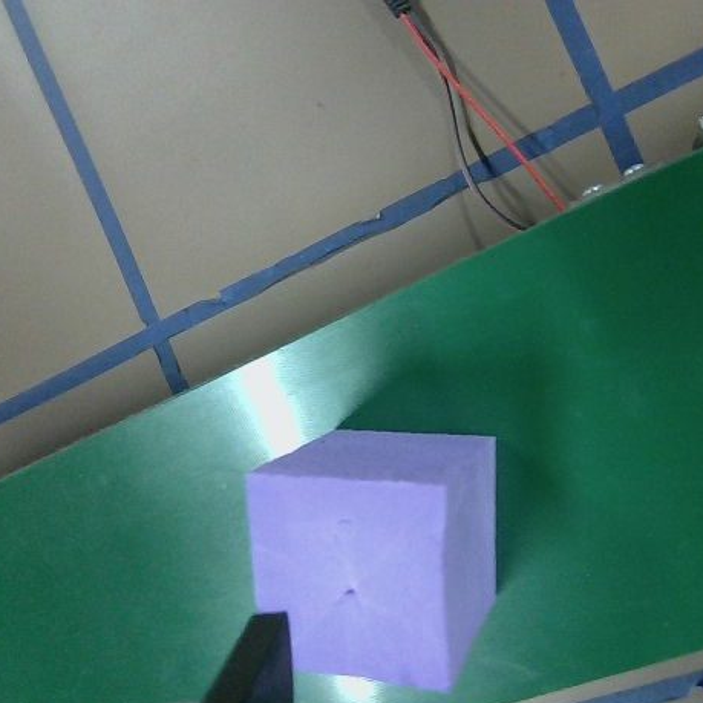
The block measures 7.9 centimetres across.
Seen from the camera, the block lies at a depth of 19.7 centimetres.
